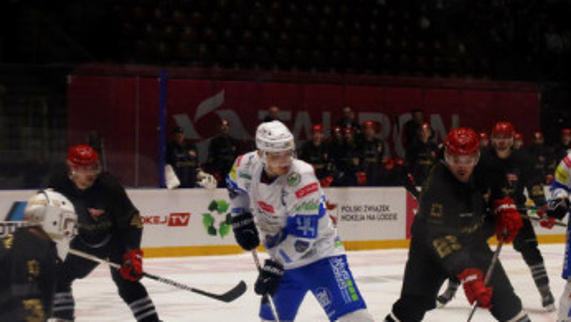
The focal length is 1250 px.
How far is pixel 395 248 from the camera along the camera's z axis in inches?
552

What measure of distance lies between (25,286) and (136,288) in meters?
2.66

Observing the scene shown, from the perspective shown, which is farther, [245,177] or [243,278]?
[243,278]

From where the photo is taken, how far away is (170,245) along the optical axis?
12535 millimetres

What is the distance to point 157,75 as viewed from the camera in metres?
13.0

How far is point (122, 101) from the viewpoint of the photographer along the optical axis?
12.7 meters

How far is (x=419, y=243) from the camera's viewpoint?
567 cm

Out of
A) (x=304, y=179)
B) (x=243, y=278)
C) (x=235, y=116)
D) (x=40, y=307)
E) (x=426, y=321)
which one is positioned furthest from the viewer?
(x=235, y=116)

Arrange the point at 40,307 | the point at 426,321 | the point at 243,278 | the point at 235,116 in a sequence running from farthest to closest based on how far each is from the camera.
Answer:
1. the point at 235,116
2. the point at 243,278
3. the point at 426,321
4. the point at 40,307

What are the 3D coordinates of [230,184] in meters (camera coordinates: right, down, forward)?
(-0.25, 0.10, 5.62)

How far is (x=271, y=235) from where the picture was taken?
544cm

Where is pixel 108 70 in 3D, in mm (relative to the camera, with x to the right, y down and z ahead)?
(-1822, -934, 12840)

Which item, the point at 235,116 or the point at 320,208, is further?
the point at 235,116

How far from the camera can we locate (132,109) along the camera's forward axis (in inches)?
498

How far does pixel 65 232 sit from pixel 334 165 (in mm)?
9554

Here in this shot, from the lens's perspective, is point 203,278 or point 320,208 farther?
point 203,278

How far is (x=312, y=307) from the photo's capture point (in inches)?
356

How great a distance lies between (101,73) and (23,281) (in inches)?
346

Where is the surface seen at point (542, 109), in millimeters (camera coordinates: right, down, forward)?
(3192, -633, 15826)

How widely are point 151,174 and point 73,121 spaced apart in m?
0.94

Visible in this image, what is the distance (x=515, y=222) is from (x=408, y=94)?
989cm

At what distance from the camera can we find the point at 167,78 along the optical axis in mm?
13056

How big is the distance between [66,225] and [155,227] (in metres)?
8.29
